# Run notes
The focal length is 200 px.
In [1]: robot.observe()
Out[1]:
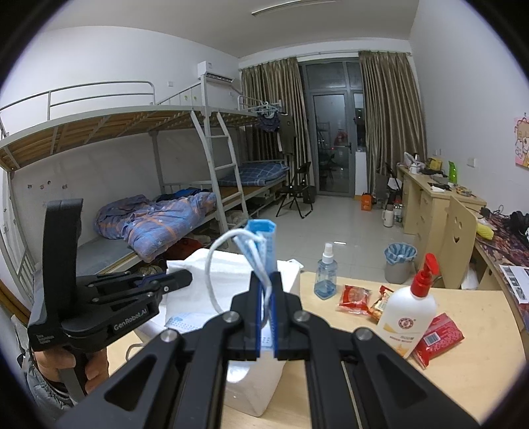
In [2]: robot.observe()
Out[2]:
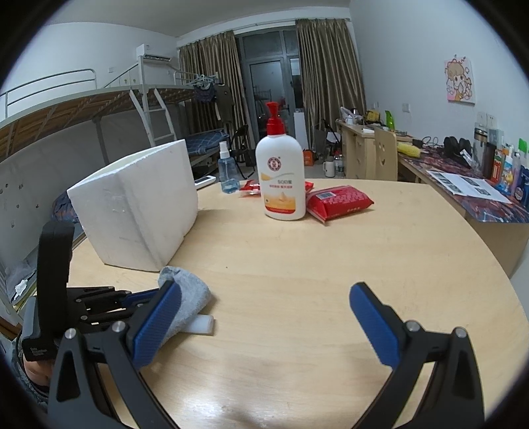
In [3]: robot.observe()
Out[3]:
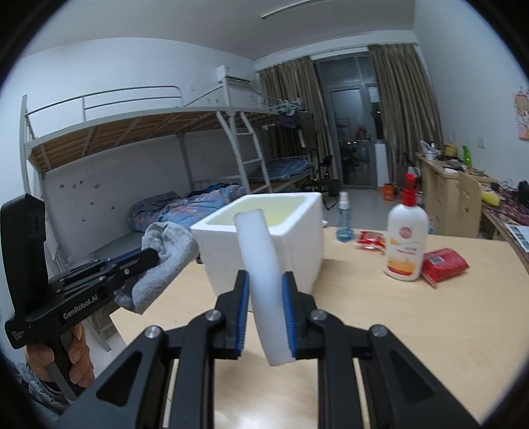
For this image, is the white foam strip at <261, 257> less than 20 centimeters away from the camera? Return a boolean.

True

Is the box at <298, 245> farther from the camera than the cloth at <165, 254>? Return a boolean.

True

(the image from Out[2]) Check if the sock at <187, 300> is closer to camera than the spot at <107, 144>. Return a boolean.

True

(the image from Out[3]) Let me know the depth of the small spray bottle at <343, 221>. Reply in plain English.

Depth: 48.6 centimeters.

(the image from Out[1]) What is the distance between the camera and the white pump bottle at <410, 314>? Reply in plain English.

It's about 19.2 centimeters away.

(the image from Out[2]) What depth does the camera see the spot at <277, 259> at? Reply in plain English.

27.1 centimeters or so.

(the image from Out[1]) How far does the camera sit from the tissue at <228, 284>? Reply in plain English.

I'd estimate 23.2 centimeters.

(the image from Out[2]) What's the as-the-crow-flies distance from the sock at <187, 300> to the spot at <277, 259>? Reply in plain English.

Straight line: 13.0 centimeters.

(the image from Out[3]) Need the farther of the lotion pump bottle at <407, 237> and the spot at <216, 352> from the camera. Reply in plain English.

The lotion pump bottle at <407, 237>.

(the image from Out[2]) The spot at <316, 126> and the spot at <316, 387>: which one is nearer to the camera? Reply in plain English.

That would be the spot at <316, 387>.

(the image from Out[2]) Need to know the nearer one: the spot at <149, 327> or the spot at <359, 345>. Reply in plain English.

It's the spot at <149, 327>.

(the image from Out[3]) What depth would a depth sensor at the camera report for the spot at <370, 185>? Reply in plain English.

Close to 342.4 centimeters.

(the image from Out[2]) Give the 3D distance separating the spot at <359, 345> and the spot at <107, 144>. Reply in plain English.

approx 303.2 centimeters

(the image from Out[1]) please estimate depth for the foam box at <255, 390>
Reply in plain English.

14.6 centimeters, roughly.

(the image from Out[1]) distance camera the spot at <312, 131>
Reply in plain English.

335.3 centimeters.

